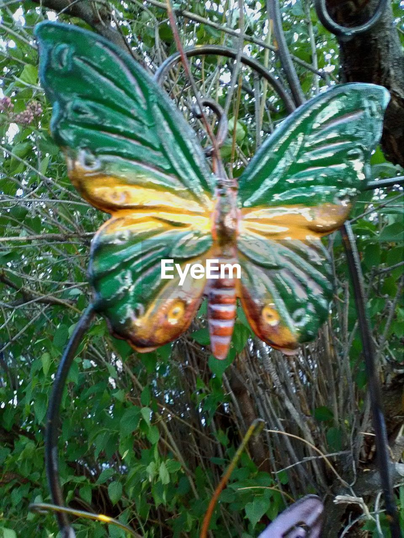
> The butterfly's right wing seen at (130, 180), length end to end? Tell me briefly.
It's 0.168m long.
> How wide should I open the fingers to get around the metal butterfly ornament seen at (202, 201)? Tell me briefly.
Just about 0.186m.
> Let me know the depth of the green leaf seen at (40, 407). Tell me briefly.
0.684m.
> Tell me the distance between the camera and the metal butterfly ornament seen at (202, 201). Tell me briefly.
0.403m.
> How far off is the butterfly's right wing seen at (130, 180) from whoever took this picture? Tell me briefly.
It's 0.389m away.
